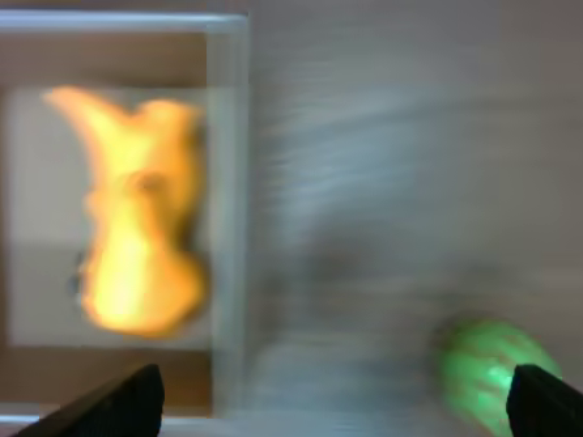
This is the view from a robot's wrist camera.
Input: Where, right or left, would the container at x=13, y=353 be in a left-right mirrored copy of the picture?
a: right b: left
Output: a
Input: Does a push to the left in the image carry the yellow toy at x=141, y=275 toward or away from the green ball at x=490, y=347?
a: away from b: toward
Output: a
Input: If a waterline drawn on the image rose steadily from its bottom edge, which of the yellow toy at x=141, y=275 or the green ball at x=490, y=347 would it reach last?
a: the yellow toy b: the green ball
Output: a
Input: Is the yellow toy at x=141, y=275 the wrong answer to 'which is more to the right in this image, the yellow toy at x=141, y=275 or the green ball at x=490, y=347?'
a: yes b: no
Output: a
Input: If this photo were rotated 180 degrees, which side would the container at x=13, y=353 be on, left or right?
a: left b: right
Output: b
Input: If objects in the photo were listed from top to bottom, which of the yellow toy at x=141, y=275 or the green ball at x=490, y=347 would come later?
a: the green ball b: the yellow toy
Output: a
